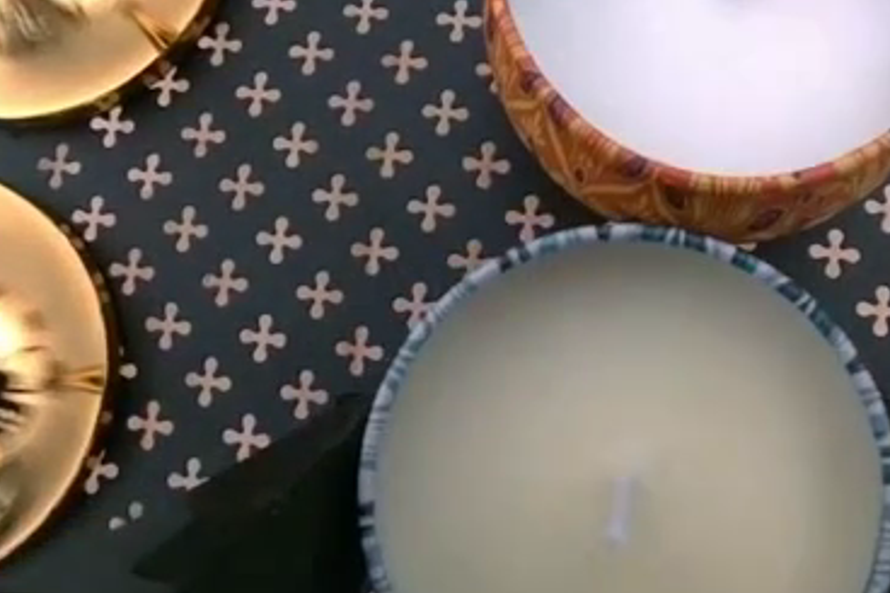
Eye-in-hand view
Q: Based on the image, should the gripper go left or right to approach the orange tin seen at (738,37)?
1. right
2. left
A: 1.
Q: camera fixed. does the blue-rimmed candle tin seen at (622,492) move left or right to get centred horizontally?
1. left
2. right
A: 1.
Q: Which vertical direction in the frame gets the blue-rimmed candle tin seen at (622,492) over to the orange tin seen at (738,37)?
1. up
2. down
A: 1.
